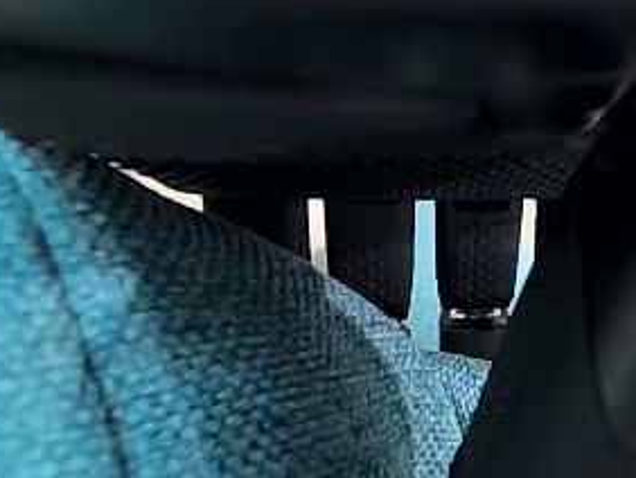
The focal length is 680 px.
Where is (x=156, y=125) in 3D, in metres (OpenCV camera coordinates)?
(-0.014, -0.010, 0.069)

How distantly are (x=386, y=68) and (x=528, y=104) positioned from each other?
0.044ft

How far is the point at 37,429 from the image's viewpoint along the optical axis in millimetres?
79

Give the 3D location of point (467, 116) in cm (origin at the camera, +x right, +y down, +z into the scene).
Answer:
(1.4, -1.1, 6.3)

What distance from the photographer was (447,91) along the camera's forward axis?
0.06 metres

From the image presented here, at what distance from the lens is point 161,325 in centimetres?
8.0

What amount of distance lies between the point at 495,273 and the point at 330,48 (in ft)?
0.23

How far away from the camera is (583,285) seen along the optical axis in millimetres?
60

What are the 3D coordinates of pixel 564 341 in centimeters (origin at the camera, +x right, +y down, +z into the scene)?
(2.4, 1.0, 6.2)

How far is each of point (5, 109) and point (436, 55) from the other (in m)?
0.04

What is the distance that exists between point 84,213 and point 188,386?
0.02m

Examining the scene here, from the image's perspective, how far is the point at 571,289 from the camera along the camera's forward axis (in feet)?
0.20

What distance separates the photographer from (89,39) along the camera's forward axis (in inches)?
2.47

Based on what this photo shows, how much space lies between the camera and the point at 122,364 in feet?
0.26

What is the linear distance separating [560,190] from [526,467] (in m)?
0.03

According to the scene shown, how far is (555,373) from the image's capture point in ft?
0.21

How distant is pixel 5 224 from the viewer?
81 mm
